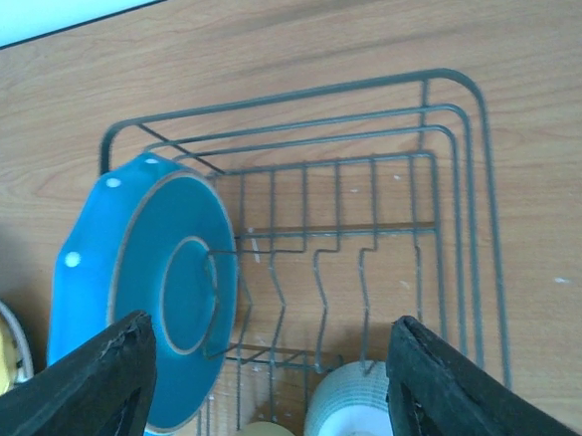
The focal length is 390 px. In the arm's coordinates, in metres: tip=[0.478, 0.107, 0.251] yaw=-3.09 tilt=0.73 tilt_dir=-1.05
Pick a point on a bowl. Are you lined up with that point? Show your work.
Bowl: pixel (348, 405)
Where the gripper would land if it went straight down: (386, 275)
Gap right in the image: about -0.022 m
Gap up in the image: about -0.085 m
Image right, in the arm's axes = (cos(yaw), sin(yaw)) = (cos(-3.09), sin(-3.09)) = (-0.999, -0.052)
Image up, in the arm's axes = (-sin(yaw), cos(yaw)) = (0.052, -0.999)
Move = gap right * image right + gap up * image up = -0.022 * (-0.999, -0.052) + (-0.085) * (0.052, -0.999) = (0.018, 0.086) m
Goal = tip + move = (0.478, 0.107) + (0.018, 0.086) = (0.496, 0.193) m
Distance to move = sqrt(0.018^2 + 0.086^2) = 0.088 m
Lined up (within 0.02 m)? 0.088 >= 0.02, so no
